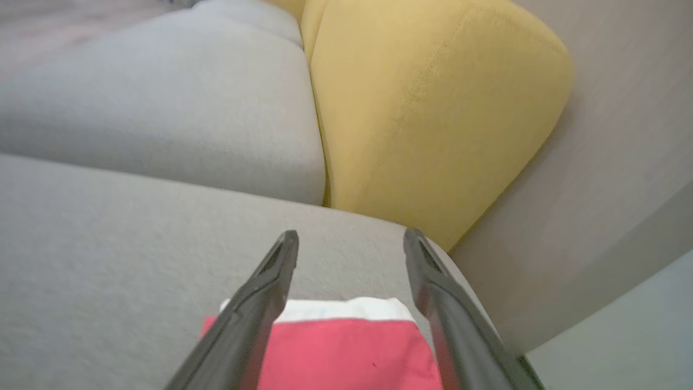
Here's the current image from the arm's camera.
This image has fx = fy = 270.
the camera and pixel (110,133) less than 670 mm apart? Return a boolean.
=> True
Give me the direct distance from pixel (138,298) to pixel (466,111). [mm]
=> 440 mm
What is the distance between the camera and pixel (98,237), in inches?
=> 9.1 in
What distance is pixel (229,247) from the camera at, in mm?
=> 271 mm
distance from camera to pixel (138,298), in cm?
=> 20.1 cm
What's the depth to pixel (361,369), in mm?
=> 179 mm
